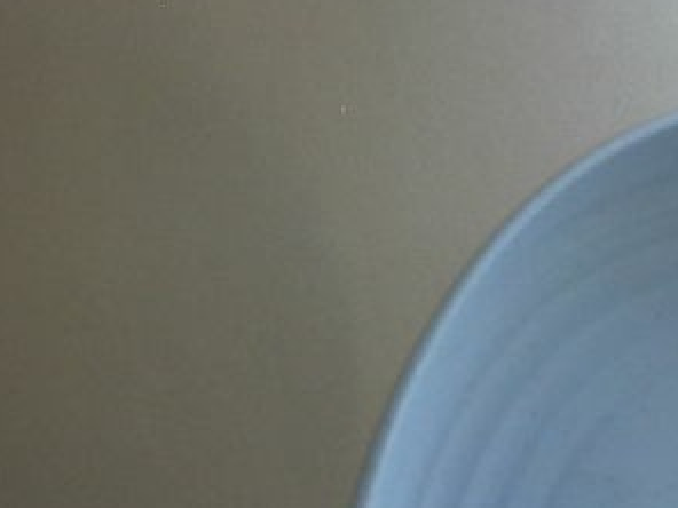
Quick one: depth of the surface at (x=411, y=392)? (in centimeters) Somewhere near 17.9 cm.
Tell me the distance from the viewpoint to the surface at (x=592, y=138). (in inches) 16.4 in from the camera.
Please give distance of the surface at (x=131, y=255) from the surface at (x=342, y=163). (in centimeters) Around 8.3 cm.
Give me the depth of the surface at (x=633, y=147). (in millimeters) It's roughly 199 mm from the lens.
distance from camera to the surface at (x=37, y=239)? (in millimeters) It's about 316 mm away.
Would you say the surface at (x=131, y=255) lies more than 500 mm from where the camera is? no
